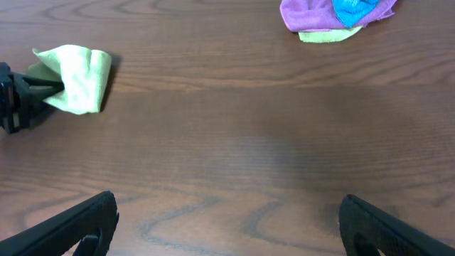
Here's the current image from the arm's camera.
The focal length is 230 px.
What left-right and up-down translation of the end effector aligns it with the blue cloth at pixel (352, 10), leaving depth alone?
A) left: 8 inches, down: 4 inches
B) right: 8 inches, up: 4 inches
C) right: 8 inches, down: 4 inches
D) left: 8 inches, up: 4 inches
B
In the end effector's frame, what's the up/down move from the current aim to the purple cloth at pixel (308, 15)?
A) down: 3 inches
B) up: 3 inches
B
Give the along-axis distance from the fingertip plane to the blue cloth at pixel (352, 10).
A) 13 inches
B) 7 inches
A
How far away does the purple cloth at pixel (308, 15) sit from the point where this was shot?
A) 8 inches
B) 4 inches
C) 15 inches
C
Lateral offset direction of the purple cloth at pixel (308, 15) relative to the TCP: left or right?
A) left
B) right
B
